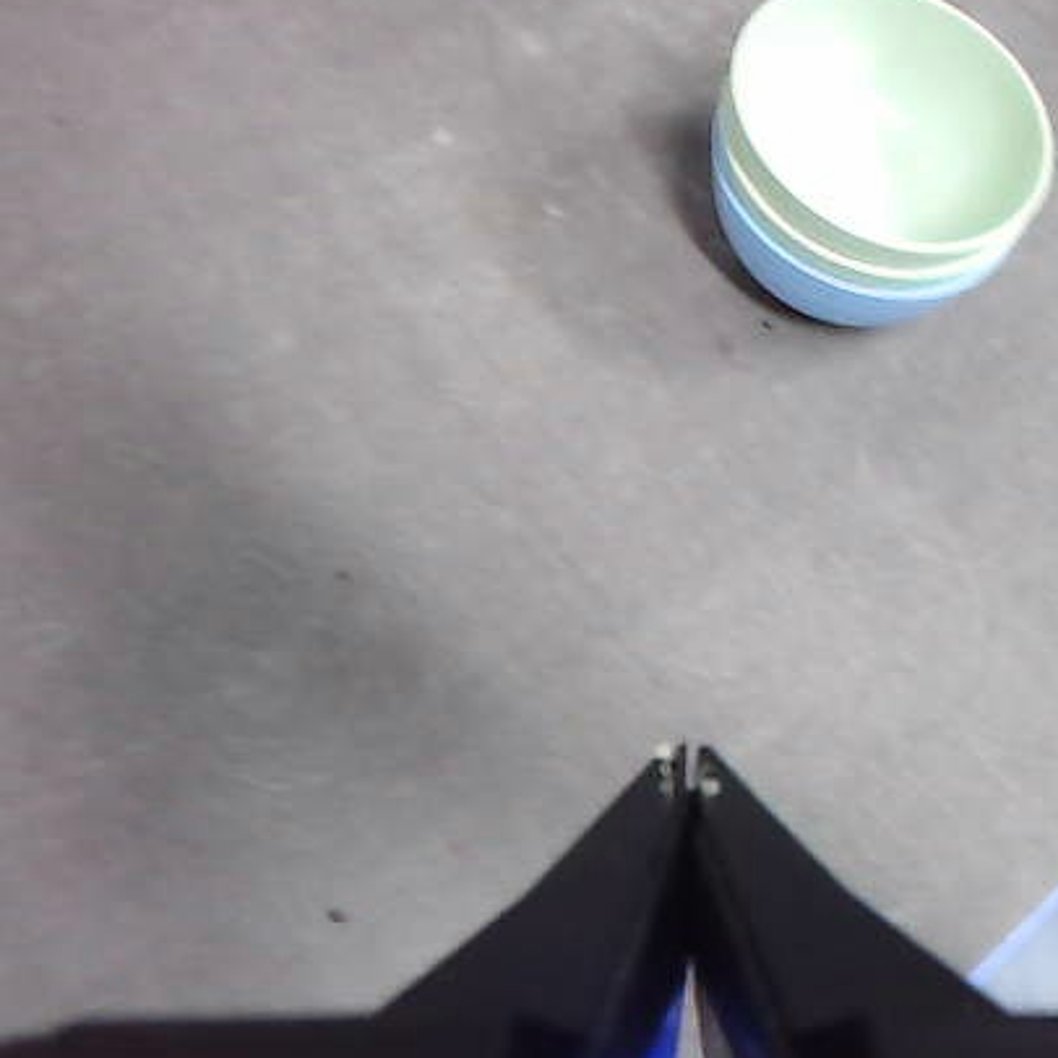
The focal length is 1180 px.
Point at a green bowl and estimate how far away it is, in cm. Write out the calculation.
Location: (889, 131)
Edge pixels: (733, 64), (1047, 190)
Apparent size = sqrt((1047 - 733)**2 + (190 - 64)**2) = 338 px
Real size ~ 14.5 cm
Depth = focal length * real size / apparent size = 1180 * 14.5 / 338 = 50.6 cm
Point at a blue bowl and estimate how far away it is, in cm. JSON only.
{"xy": [809, 287], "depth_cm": 51.1}
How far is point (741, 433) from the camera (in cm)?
51.2
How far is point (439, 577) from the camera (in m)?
0.457
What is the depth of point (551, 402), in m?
0.500
